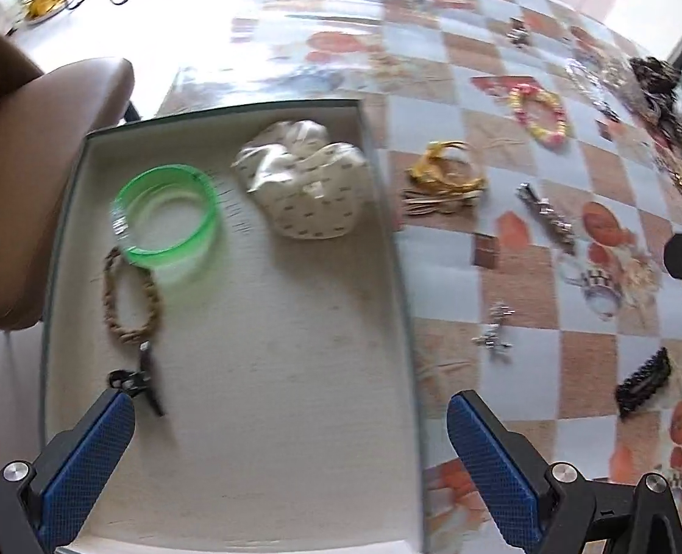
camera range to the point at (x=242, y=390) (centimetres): 20.2
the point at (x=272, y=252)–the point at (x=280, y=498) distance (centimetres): 14.8
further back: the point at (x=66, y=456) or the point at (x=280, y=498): point at (x=280, y=498)
